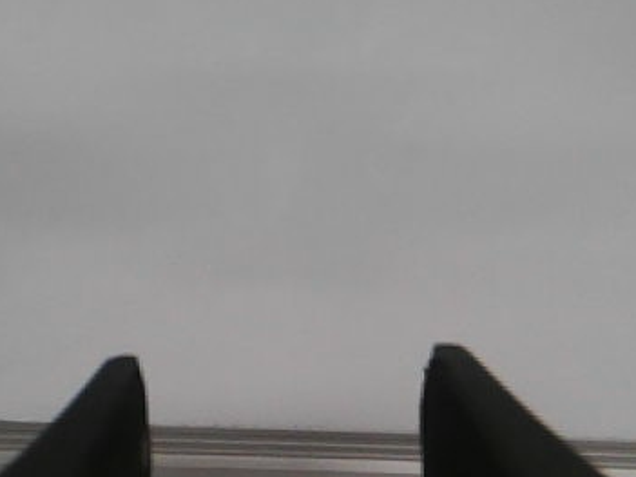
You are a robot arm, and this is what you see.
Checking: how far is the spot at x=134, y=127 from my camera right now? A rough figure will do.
9 inches
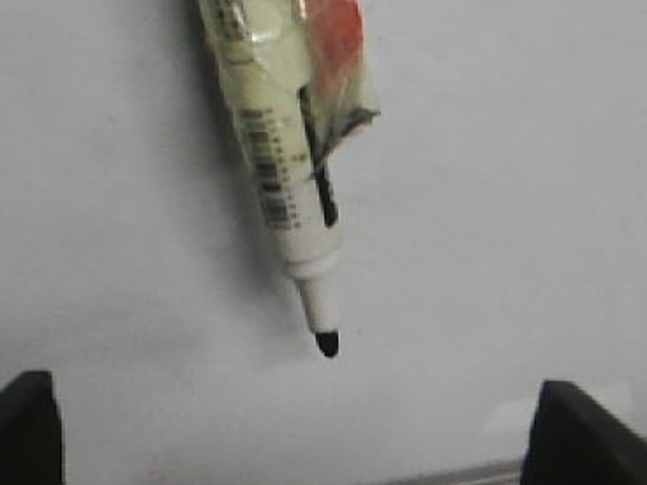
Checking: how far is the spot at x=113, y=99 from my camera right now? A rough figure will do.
7 inches
